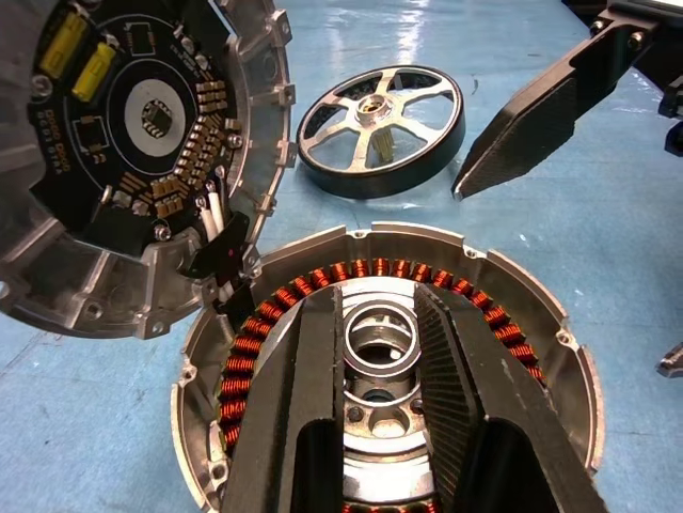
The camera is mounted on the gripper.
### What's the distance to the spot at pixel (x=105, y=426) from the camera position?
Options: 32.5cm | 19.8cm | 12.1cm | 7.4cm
12.1cm

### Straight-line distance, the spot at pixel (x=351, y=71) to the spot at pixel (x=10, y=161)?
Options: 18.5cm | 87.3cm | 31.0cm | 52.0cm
31.0cm

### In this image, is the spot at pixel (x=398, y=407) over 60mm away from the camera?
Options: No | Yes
Yes

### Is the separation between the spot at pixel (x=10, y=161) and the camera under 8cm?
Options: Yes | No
Yes

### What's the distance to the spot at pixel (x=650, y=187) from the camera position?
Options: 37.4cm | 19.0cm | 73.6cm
19.0cm

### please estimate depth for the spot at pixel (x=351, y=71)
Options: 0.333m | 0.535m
0.333m

